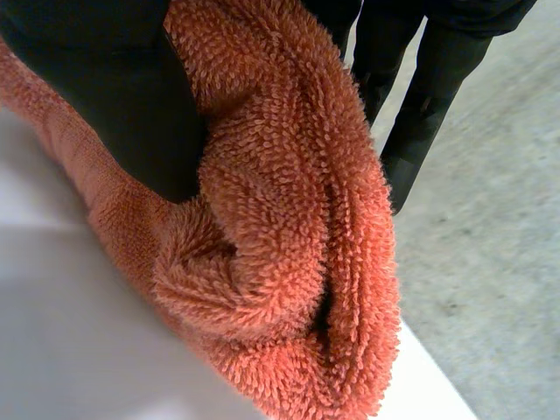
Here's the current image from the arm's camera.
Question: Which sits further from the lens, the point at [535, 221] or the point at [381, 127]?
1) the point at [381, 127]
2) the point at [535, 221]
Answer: 1) the point at [381, 127]

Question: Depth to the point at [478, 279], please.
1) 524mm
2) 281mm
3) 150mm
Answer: 1) 524mm

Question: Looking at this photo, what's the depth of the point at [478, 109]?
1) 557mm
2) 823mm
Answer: 1) 557mm

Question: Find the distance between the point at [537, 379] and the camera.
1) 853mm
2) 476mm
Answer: 2) 476mm

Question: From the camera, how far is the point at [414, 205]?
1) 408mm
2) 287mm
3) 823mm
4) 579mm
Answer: 4) 579mm

